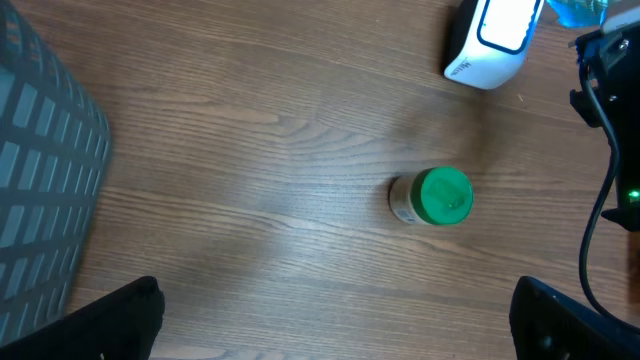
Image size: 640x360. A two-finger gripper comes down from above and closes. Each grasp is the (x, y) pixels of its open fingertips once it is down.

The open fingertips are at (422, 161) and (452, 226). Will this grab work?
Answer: Yes

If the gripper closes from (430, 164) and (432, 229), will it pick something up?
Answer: Yes

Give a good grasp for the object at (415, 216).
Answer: [[426, 161], [436, 233]]

